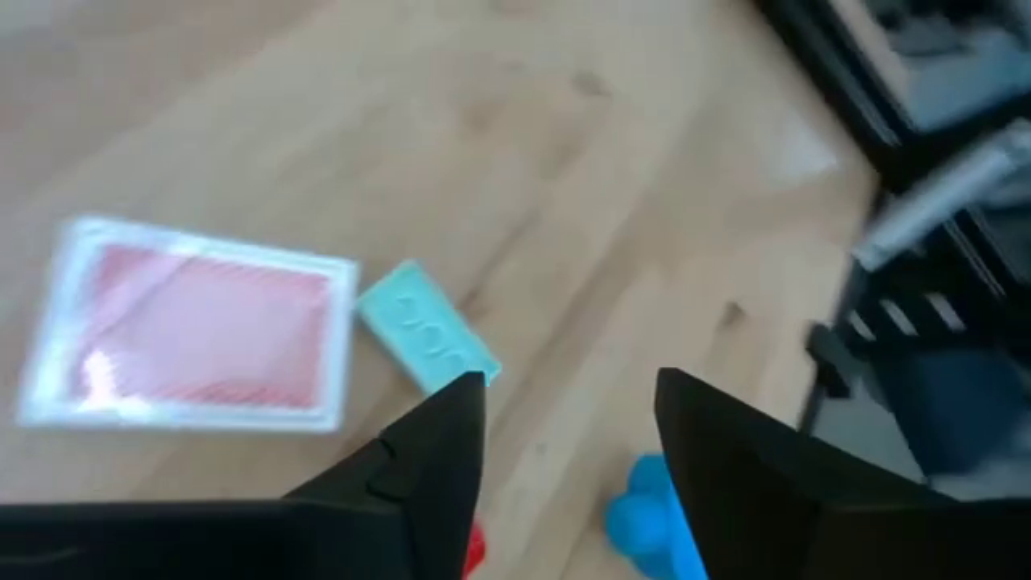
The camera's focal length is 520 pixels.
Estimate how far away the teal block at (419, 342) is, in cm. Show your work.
Actual size ≈ 3.3 cm
Endpoints: (398, 360), (457, 313)
Apparent size = √((457 − 398)² + (360 − 313)²) = 75 px
Distance from the camera = focal length × actual size ÷ apparent size = 520 × 3.3 ÷ 75 = 22.9 cm
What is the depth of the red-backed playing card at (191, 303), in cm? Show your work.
Actual size ≈ 6.7 cm
Endpoints: (178, 429), (199, 233)
Apparent size = √((199 − 178)² + (429 − 233)²) = 197 px
Distance from the camera = focal length × actual size ÷ apparent size = 520 × 6.7 ÷ 197 = 17.7 cm
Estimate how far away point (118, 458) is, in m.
0.17
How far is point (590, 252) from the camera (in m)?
0.29
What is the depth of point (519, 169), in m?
0.28
